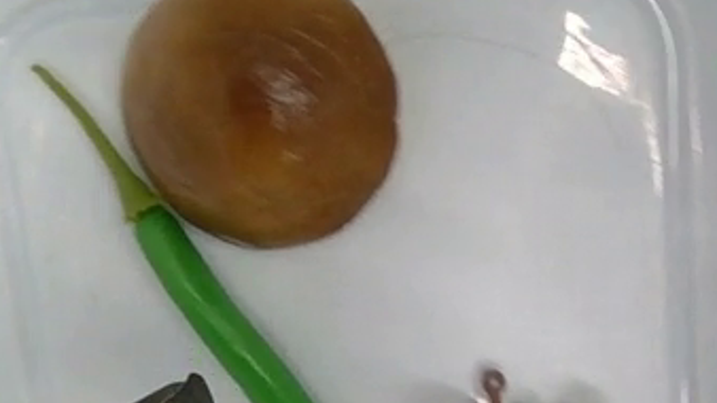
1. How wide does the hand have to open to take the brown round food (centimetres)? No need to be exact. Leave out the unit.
7
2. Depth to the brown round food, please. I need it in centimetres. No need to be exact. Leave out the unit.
23
